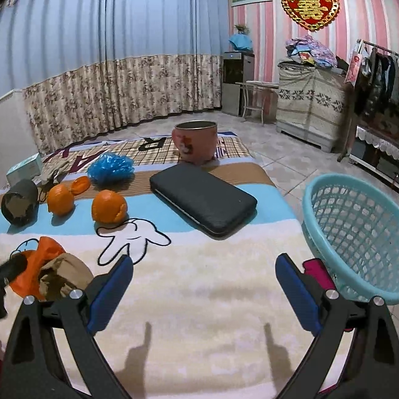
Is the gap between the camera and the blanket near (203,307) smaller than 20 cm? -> yes
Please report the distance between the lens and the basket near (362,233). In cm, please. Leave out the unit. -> 28.2
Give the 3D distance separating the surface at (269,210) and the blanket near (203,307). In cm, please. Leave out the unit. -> 15.6
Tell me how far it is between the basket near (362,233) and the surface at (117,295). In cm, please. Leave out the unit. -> 43.5
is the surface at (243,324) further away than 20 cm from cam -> no
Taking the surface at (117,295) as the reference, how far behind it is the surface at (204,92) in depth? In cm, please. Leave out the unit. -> 252.9
